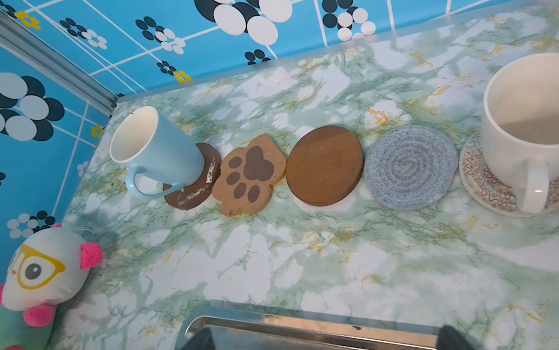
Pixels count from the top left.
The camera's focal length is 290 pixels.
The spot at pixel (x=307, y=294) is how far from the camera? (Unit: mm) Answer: 338
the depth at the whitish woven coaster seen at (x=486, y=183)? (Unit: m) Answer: 0.286
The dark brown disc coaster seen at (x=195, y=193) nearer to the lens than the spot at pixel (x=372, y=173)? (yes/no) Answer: no
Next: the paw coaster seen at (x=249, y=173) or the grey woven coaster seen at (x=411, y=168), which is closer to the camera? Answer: grey woven coaster
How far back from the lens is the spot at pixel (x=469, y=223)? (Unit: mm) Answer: 286
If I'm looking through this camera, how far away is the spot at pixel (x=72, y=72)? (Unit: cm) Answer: 73.3
